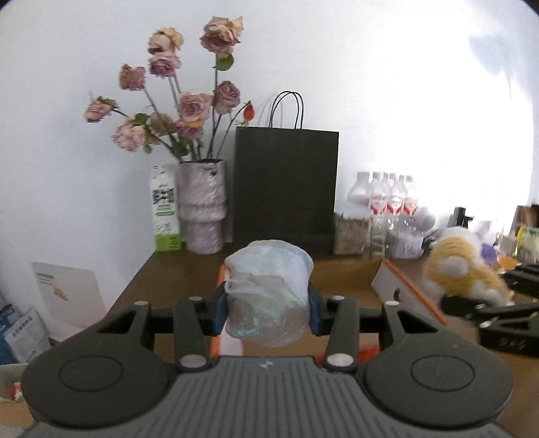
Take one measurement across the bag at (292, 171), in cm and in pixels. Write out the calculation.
True span ~ 24.5 cm
Edge pixels: (234, 169), (336, 174)
Span in pixels = sqrt((336 - 234)**2 + (174 - 169)**2) = 102 px
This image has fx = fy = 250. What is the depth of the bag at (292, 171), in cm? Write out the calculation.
Depth = focal length * true span / span in pixels = 250 * 24.5 / 102 = 60.0 cm
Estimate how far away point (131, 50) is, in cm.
55.3
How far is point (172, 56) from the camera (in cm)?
37.2
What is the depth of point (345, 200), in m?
0.737
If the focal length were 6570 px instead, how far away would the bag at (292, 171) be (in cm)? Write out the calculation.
Depth = focal length * true span / span in pixels = 6570 * 24.5 / 102 = 1578.1 cm
